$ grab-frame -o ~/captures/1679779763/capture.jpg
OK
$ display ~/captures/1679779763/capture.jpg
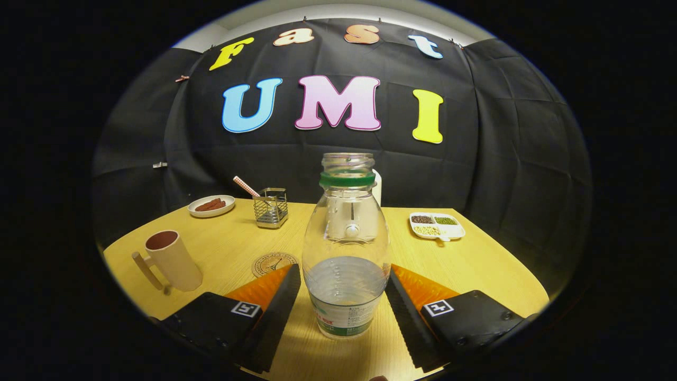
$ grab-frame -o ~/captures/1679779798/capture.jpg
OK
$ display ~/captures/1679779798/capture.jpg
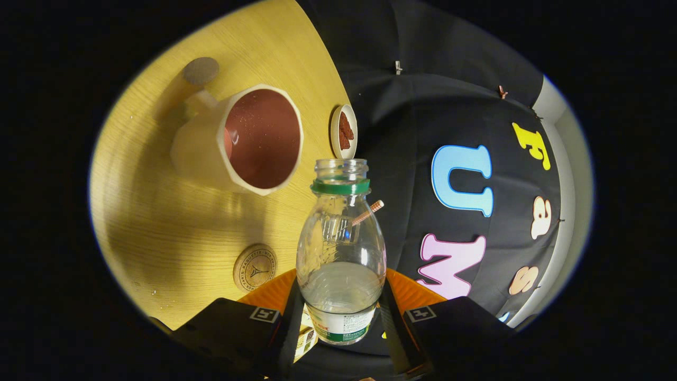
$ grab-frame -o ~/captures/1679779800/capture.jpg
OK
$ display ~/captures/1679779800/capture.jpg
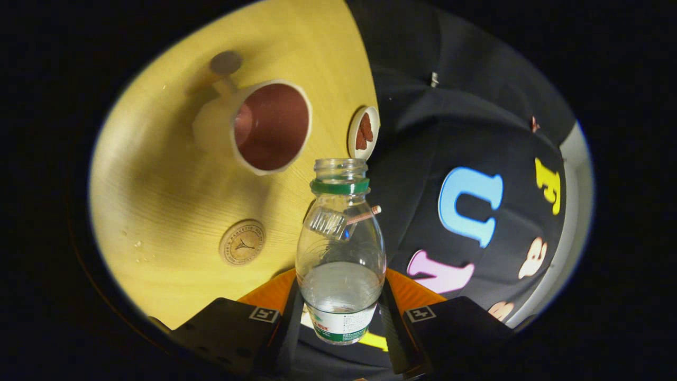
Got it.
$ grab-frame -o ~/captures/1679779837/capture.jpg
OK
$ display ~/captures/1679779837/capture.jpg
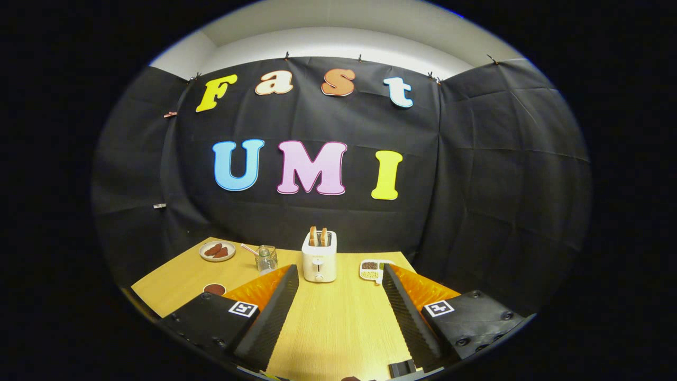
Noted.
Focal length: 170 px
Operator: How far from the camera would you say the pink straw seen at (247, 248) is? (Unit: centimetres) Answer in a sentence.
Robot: I'd estimate 59.0 cm.
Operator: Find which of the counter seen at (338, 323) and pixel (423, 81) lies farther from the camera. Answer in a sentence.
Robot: I think pixel (423, 81).
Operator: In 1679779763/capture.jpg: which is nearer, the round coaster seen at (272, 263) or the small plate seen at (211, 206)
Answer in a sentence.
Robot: It looks like the round coaster is nearer.
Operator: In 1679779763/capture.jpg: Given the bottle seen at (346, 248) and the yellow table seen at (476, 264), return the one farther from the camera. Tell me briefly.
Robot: Farther: the yellow table
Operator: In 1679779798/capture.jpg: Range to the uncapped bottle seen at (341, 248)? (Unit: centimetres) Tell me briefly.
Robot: Looks like 9.4 cm.
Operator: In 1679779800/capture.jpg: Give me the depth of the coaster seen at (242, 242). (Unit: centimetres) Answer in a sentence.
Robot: The depth is 29.7 cm.
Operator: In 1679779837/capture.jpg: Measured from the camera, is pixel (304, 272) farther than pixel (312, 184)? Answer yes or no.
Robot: No.
